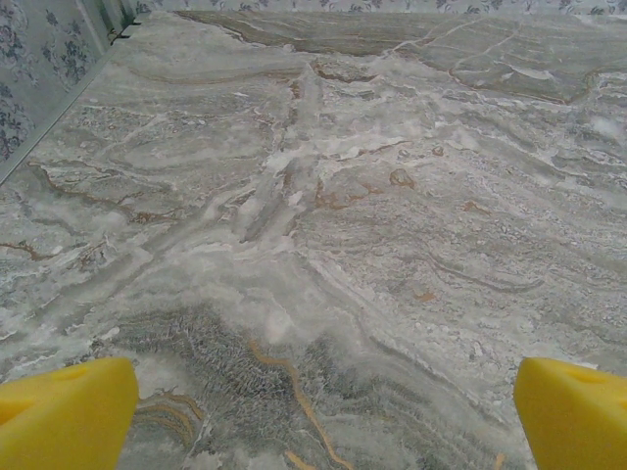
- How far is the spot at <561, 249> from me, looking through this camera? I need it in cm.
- 18.3cm
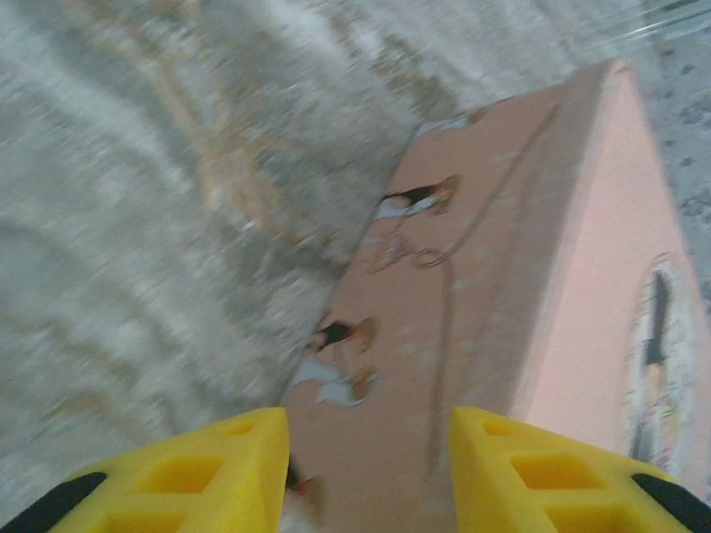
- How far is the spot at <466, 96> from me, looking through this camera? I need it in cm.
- 23.1cm
